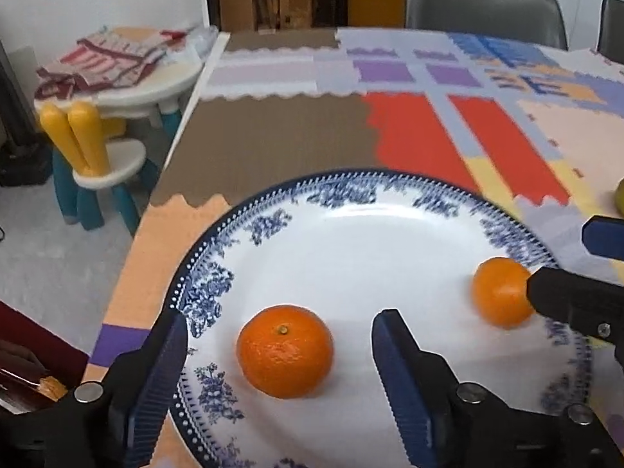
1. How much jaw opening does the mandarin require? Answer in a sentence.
The width across the mandarin works out to 0.040 m.
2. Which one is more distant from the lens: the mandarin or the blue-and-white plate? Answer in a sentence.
Between the mandarin and the blue-and-white plate, the more distant from the lens is the blue-and-white plate.
